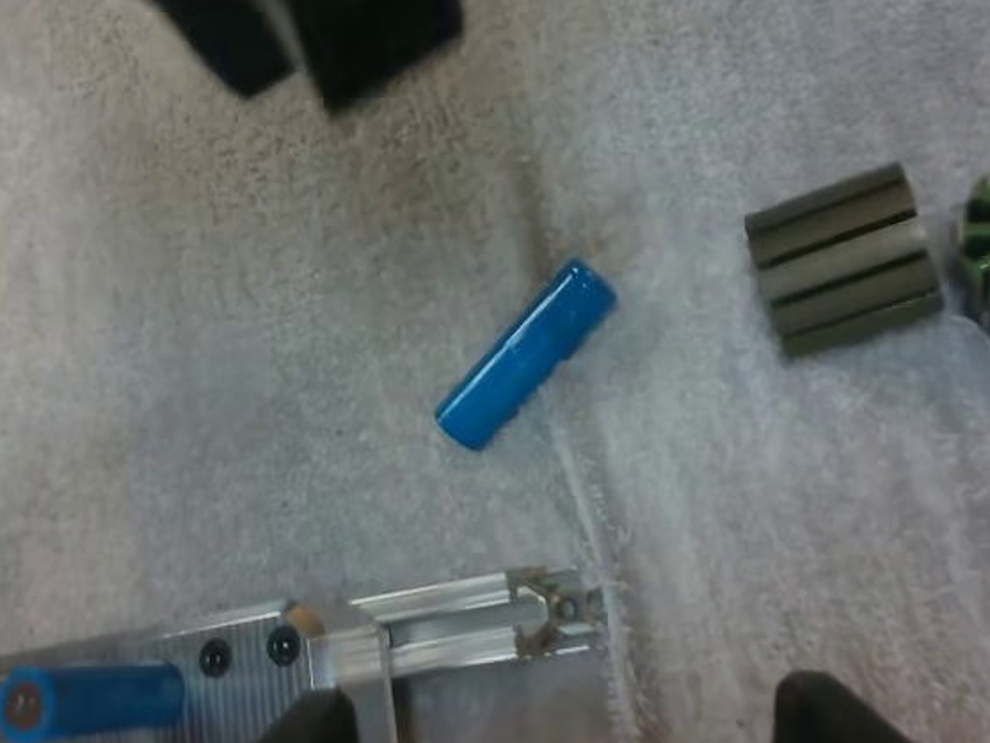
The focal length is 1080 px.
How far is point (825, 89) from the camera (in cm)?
31.1
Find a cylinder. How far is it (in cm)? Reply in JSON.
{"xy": [45, 704], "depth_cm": 25.5}
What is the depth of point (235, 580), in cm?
36.3
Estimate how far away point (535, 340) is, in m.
0.32
